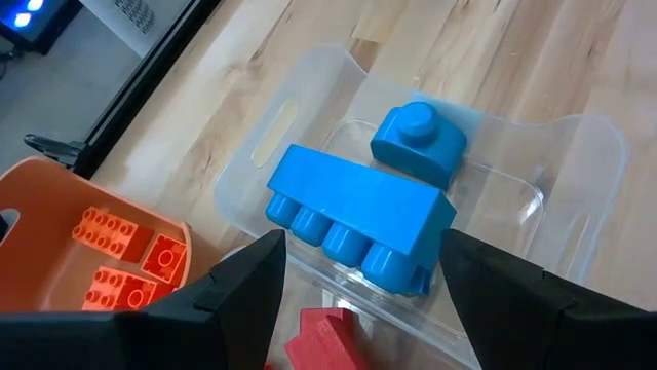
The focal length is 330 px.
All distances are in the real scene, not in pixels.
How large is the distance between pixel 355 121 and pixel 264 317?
0.232 m

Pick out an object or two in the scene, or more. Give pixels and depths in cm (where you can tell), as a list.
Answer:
- clear tray (575, 195)
- red block (326, 337): 17.8 cm

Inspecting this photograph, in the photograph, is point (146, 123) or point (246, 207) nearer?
point (246, 207)

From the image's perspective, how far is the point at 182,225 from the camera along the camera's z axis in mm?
209

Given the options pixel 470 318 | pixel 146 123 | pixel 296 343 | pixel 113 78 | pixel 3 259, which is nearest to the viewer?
pixel 470 318

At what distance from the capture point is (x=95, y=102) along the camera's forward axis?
5.708 feet

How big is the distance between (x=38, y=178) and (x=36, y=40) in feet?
7.999

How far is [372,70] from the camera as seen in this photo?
1.019 feet

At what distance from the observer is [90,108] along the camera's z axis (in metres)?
1.735

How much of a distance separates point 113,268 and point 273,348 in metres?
0.169

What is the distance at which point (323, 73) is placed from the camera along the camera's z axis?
323 mm

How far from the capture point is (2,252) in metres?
0.272

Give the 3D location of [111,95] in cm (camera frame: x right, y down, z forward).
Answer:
(-115.4, -48.5, 172.5)

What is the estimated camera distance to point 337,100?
308mm

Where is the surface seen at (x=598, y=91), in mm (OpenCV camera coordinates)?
(204, -73, 250)

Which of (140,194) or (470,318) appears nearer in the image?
(470,318)

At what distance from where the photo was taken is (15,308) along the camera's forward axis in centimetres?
28.2

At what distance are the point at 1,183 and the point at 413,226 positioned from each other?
316 millimetres
